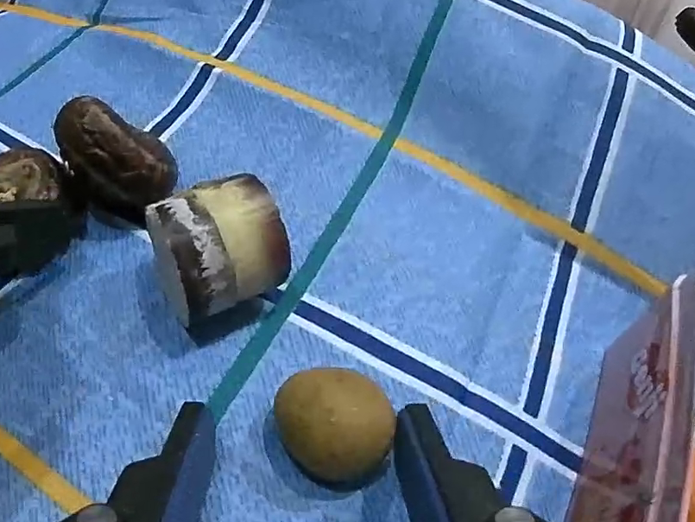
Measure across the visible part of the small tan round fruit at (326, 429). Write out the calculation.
Actual size ≈ 2.7 cm
Endpoints: (275, 429), (394, 429)
Size in the image = 394 − 275 = 119 px
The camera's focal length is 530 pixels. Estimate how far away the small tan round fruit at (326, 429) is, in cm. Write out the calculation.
Distance from the camera = focal length × actual size ÷ size in the image = 530 × 2.7 ÷ 119 = 12.0 cm
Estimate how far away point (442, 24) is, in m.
0.186
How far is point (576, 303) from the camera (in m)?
0.163
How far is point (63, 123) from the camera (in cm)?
14.2
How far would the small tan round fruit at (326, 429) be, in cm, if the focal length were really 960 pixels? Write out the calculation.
Distance from the camera = focal length × actual size ÷ size in the image = 960 × 2.7 ÷ 119 = 21.8 cm
